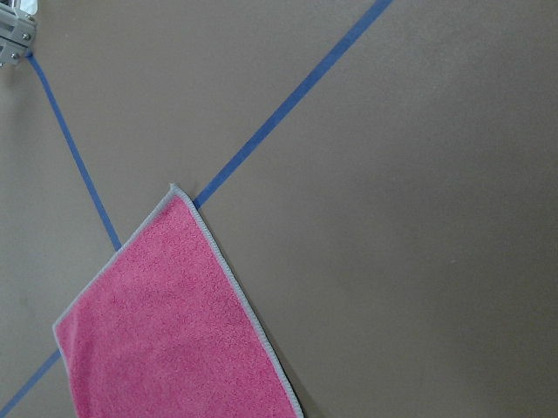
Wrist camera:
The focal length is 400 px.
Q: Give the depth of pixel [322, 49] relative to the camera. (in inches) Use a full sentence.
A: The z-distance from the camera to pixel [322, 49] is 12.0in.
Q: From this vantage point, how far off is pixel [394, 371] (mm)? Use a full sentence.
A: In this image, the depth of pixel [394, 371] is roughly 254mm.
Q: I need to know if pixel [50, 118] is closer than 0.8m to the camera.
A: yes
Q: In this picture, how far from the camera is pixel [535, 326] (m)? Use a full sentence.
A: Pixel [535, 326] has a depth from the camera of 0.217m.
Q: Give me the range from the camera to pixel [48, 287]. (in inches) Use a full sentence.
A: The depth of pixel [48, 287] is 18.4in.
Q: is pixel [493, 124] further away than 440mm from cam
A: no
